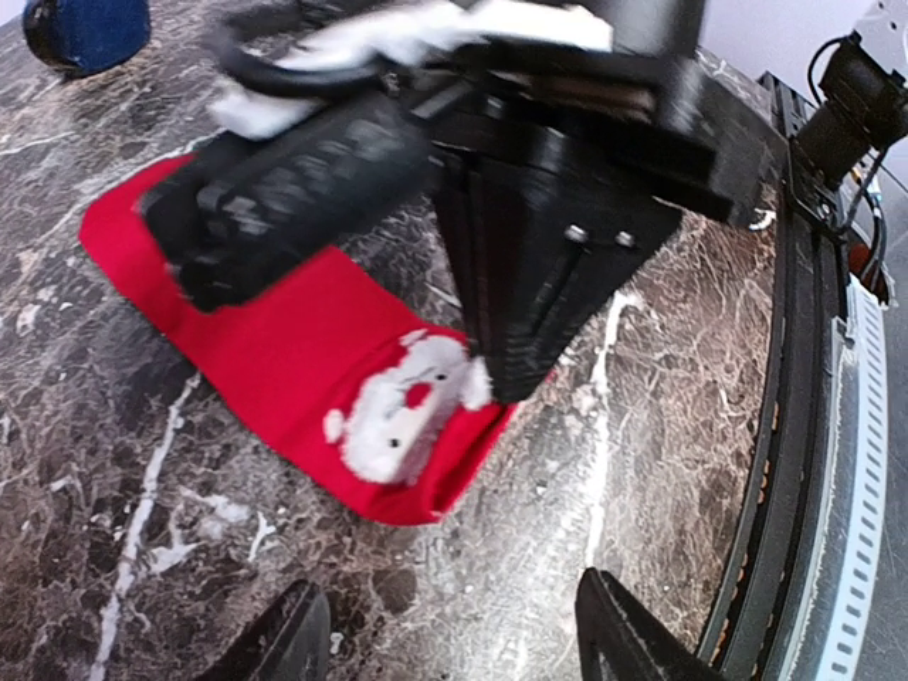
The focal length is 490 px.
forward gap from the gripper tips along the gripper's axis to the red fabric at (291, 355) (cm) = 10
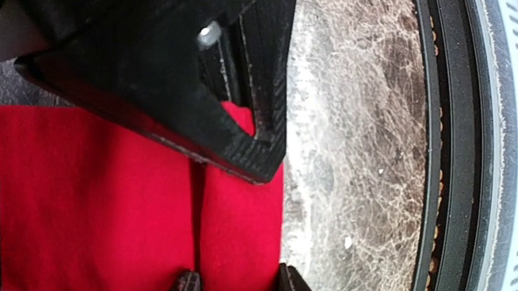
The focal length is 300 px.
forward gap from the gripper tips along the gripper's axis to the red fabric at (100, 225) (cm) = 1
